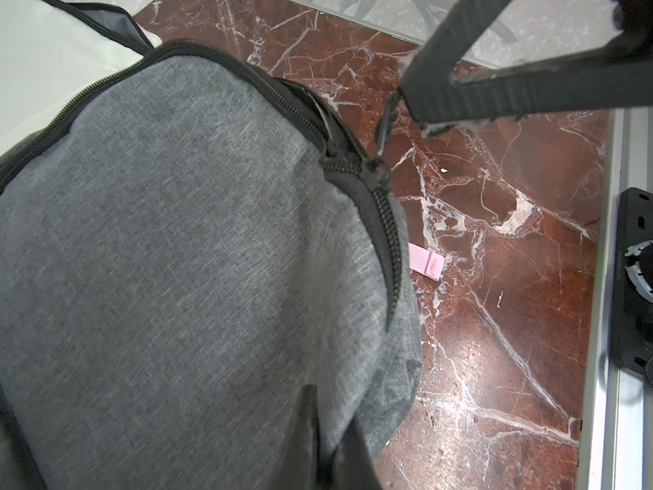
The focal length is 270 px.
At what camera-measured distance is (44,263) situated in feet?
0.461

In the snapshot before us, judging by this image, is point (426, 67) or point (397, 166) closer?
point (426, 67)

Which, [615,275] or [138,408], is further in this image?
[615,275]

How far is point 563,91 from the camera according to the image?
72 mm

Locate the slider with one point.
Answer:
(376,170)

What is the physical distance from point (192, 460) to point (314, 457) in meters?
0.081

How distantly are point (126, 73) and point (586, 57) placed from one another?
0.212 meters

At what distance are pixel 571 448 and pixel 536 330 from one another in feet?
0.295

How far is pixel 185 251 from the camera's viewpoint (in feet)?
0.429

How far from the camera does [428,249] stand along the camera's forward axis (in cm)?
29.5

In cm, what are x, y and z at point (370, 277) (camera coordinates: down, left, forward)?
(0.9, -1.3, 8.2)

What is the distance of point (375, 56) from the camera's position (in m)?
0.410

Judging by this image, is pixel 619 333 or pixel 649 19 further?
pixel 619 333

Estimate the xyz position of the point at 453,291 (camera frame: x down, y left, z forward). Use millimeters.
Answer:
(44, -128, 278)

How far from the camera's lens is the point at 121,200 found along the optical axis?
141 millimetres

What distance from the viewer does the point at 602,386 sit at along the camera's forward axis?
0.817 ft

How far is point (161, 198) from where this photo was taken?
140mm

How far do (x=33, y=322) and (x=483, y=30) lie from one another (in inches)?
8.57
